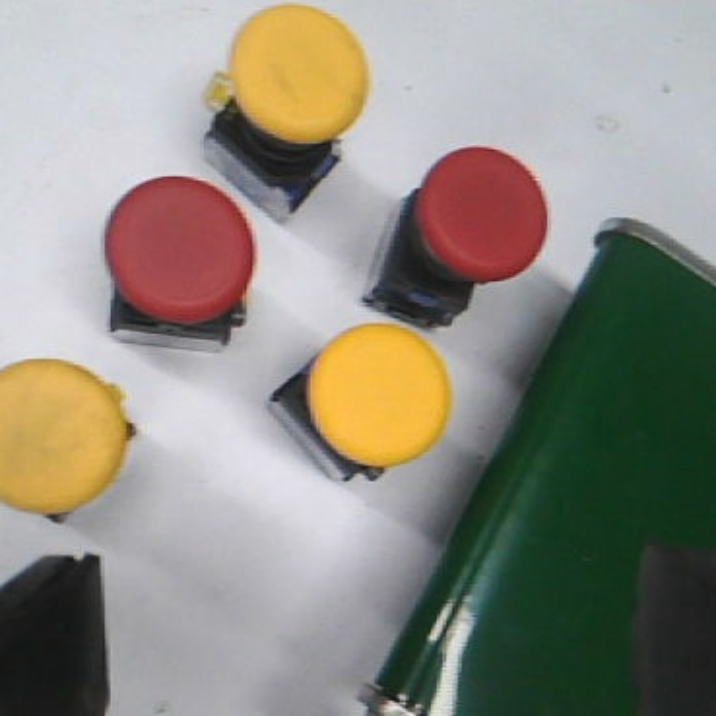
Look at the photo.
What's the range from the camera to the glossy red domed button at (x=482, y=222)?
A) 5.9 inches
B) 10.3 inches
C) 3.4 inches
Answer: B
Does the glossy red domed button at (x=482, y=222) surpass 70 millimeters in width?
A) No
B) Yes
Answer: A
